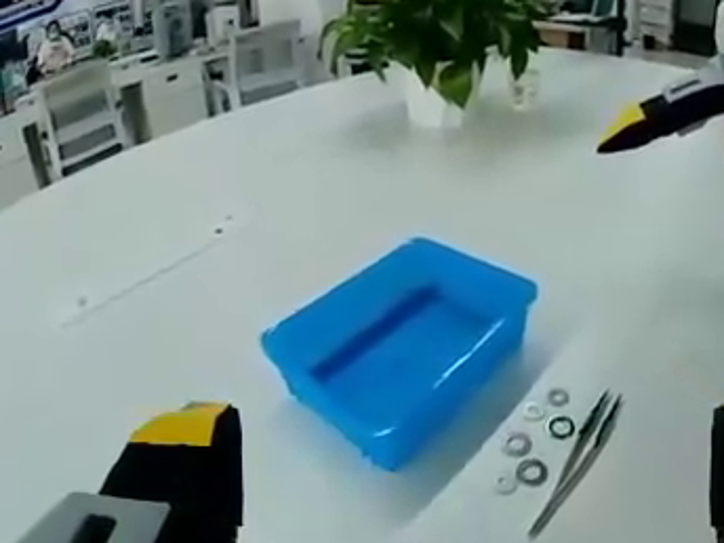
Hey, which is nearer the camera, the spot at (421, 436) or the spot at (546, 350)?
Going with the spot at (421, 436).
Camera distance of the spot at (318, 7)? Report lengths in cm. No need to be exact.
282 centimeters, roughly.
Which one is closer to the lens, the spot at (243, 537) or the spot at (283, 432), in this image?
The spot at (243, 537) is nearer the lens.
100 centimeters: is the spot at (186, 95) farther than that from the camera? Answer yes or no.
Yes
